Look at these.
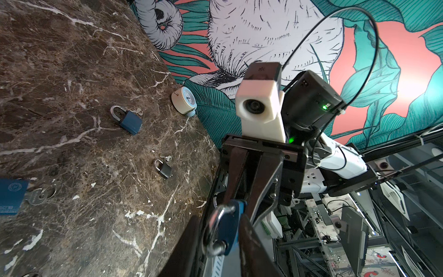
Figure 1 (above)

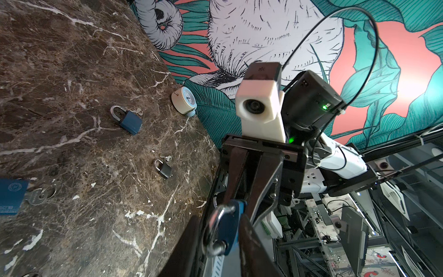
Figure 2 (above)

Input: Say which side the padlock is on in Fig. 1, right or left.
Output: left
